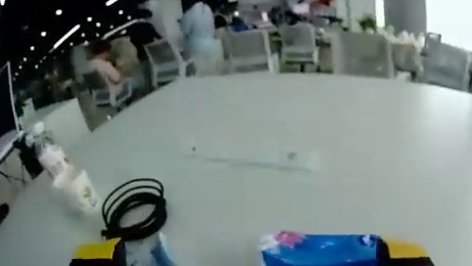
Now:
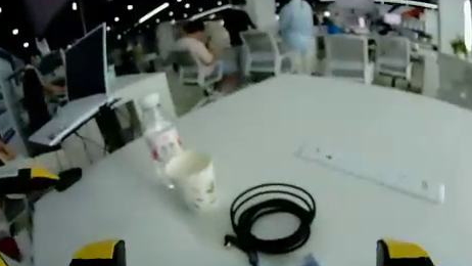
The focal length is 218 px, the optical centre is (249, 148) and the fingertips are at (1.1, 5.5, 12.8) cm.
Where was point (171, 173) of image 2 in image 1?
[58, 186]
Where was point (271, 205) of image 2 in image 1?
[135, 199]
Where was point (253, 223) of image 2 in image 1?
[121, 217]
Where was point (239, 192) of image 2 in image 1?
[110, 193]
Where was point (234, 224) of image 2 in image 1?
[106, 220]
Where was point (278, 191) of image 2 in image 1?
[139, 186]
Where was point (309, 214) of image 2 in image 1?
[161, 200]
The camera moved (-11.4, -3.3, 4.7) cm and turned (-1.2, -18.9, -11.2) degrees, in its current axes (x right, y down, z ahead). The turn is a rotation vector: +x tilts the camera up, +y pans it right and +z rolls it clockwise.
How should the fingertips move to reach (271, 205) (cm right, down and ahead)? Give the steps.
In image 1: (135, 199)
Lens distortion: too large to triangulate
Depth by eye ≈ 30.4 cm
Right of the camera ≈ 3.1 cm
Down from the camera ≈ 8.1 cm
Offset = (right, down, depth) − fingertips = (3.1, 8.1, 30.4) − (1.1, 5.5, 12.8) = (2.0, 2.6, 17.6) cm
Would closing now pinch that exact spot? no
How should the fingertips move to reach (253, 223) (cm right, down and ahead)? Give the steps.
In image 1: (121, 217)
Lens distortion: too large to triangulate
Depth by eye ≈ 28.2 cm
Right of the camera ≈ 0.5 cm
Down from the camera ≈ 10.1 cm
Offset = (right, down, depth) − fingertips = (0.5, 10.1, 28.2) − (1.1, 5.5, 12.8) = (-0.6, 4.6, 15.4) cm
Would closing now pinch that exact spot? no
